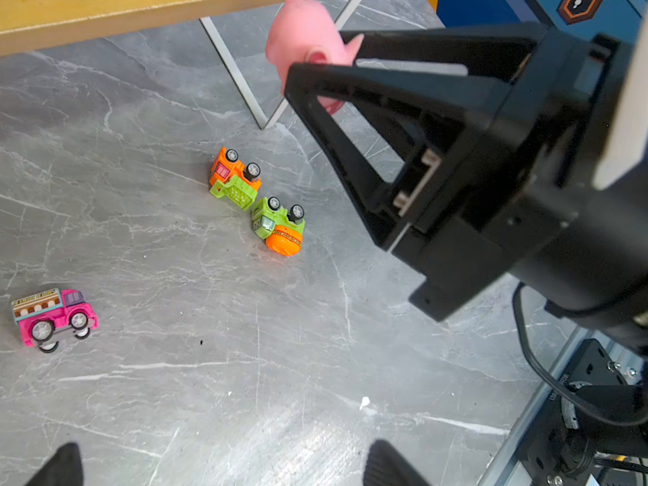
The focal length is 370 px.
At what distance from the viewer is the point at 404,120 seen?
0.138 meters

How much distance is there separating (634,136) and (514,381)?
0.400 metres

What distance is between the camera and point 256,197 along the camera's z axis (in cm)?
35.3

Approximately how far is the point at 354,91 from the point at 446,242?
0.199 feet

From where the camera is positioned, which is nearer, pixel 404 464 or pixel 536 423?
pixel 404 464

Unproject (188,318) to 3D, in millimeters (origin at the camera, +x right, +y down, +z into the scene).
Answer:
(-109, 57, 281)

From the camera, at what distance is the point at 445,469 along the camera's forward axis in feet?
1.233

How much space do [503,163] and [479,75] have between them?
0.185 ft

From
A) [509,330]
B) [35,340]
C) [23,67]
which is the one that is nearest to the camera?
[35,340]

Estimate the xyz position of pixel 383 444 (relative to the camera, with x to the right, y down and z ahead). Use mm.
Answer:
(13, 46, 96)

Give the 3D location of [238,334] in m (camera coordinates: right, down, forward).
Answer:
(-0.073, 0.071, 0.301)

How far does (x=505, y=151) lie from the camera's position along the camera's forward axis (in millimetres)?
122

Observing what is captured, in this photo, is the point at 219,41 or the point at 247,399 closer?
the point at 247,399

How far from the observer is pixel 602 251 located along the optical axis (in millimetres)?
137

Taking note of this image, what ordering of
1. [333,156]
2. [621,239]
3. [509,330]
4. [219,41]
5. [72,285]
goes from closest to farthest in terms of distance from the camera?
[621,239] → [333,156] → [72,285] → [219,41] → [509,330]

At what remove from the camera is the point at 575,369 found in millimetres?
507

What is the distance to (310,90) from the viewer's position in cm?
15.7

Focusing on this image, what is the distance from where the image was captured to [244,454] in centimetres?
27.5

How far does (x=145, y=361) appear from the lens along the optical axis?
0.832 ft

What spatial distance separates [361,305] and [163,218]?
203 mm

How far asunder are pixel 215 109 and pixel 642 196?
32.0 cm

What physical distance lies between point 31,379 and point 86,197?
132mm

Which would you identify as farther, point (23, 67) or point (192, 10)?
point (23, 67)
